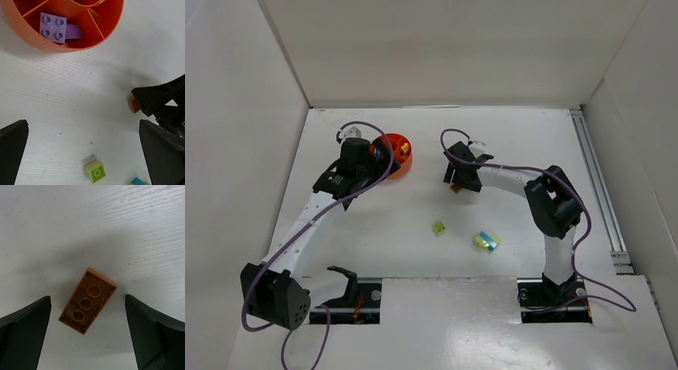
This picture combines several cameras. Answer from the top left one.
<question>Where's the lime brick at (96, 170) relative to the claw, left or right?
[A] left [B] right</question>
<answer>B</answer>
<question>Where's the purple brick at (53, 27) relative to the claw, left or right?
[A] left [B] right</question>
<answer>A</answer>
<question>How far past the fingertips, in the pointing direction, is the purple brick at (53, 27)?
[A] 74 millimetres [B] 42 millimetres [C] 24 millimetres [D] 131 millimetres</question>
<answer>D</answer>
